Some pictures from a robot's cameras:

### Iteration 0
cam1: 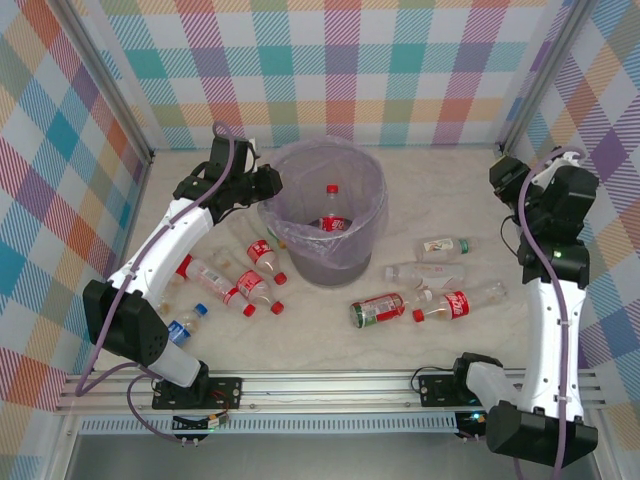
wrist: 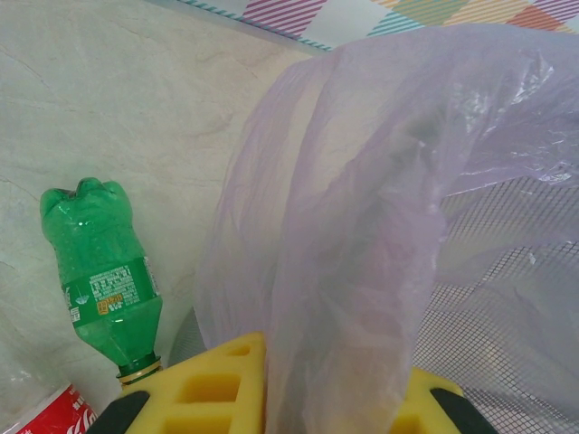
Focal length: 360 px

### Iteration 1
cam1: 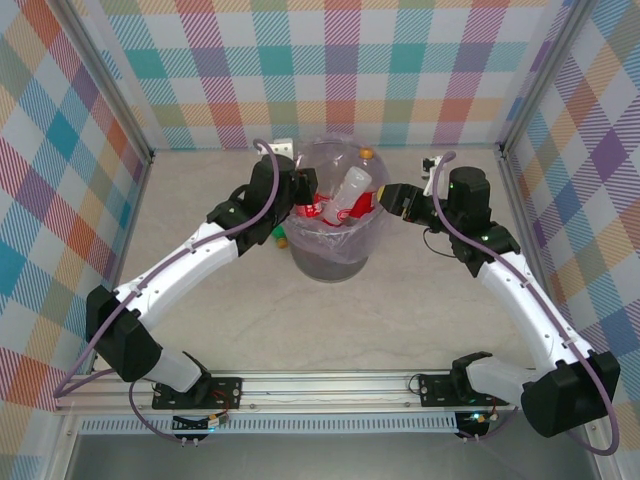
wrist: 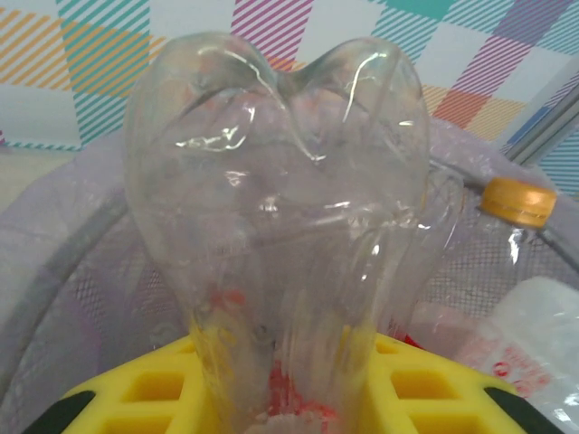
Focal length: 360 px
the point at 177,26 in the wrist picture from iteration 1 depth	39.3 cm
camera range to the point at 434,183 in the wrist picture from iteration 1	18.8 cm
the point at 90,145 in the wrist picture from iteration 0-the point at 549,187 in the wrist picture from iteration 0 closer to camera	the point at 549,187 in the wrist picture from iteration 0
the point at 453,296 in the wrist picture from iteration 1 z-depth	20.2 cm
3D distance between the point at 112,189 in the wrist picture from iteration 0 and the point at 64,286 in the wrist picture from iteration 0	8.3 cm
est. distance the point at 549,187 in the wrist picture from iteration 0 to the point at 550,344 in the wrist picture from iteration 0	10.7 cm
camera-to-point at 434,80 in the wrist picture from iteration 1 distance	52.8 cm
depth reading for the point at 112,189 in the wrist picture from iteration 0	28.6 cm
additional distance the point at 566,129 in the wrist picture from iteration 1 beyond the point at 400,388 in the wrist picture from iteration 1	56.7 cm
